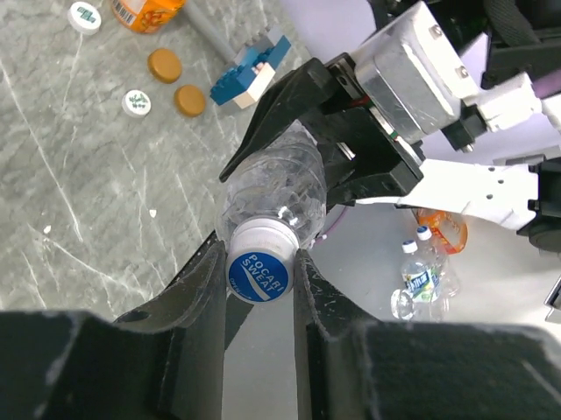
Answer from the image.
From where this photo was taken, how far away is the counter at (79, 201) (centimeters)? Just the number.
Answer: 34.9
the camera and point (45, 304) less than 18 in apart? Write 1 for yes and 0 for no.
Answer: 1
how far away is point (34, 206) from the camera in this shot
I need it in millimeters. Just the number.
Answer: 323
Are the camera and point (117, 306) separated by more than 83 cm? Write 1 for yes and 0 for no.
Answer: 0
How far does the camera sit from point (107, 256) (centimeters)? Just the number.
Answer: 36.2
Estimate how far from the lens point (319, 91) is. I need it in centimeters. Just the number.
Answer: 18.1
